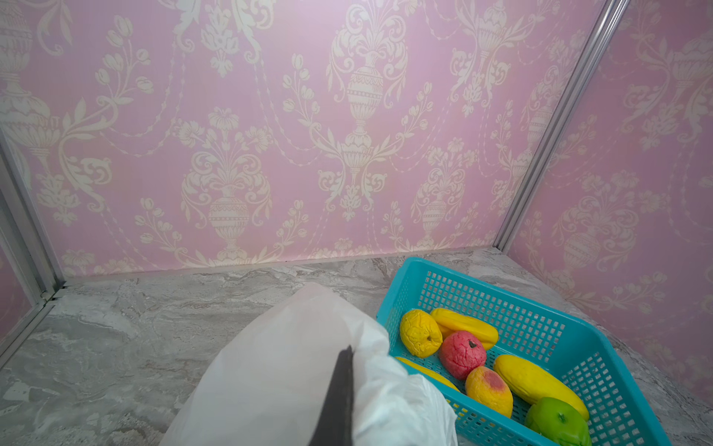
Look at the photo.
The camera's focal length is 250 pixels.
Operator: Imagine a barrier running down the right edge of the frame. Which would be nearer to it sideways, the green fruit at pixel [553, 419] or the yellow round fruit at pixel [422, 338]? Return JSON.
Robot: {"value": "the green fruit"}
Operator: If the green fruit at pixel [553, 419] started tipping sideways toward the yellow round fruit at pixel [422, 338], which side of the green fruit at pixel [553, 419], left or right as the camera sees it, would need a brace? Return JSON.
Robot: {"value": "left"}
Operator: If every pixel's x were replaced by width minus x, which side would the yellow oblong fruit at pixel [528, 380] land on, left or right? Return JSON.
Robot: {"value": "left"}
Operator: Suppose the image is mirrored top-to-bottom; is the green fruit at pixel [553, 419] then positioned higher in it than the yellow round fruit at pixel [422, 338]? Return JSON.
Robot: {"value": "yes"}
